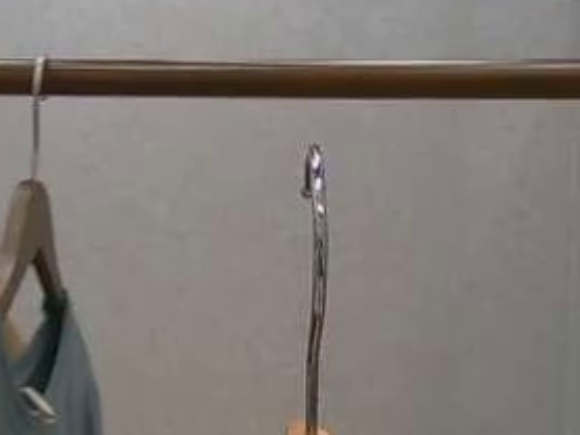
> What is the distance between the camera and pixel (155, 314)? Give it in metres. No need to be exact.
1.7 meters
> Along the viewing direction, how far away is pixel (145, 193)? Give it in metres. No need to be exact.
1.7 meters
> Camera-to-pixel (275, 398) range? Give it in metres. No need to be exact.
1.8 meters
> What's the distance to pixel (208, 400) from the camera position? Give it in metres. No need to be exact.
1.8 meters
